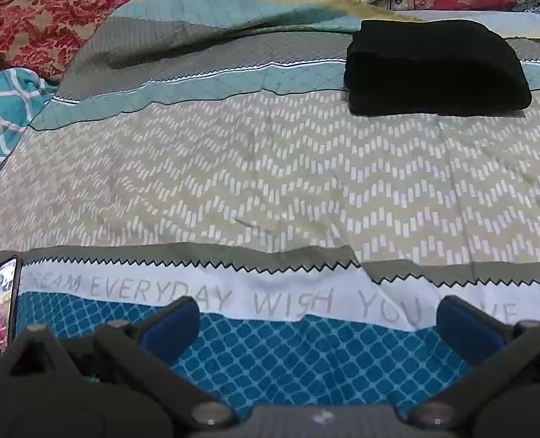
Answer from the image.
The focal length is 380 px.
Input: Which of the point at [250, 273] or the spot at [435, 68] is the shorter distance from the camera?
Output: the point at [250, 273]
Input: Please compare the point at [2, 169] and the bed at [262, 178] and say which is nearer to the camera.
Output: the bed at [262, 178]
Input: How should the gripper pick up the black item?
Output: Pinch a thick part of the folded fabric and lift it gently so it stays folded.
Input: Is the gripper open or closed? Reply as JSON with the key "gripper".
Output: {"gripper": "open"}
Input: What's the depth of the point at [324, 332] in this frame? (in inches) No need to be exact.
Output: 10 inches
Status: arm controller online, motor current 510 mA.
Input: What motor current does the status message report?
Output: 510 mA
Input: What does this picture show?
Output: A gripper with two fingers faces a patterned bedspread with printed lettering, on which a folded black cloth item lies.
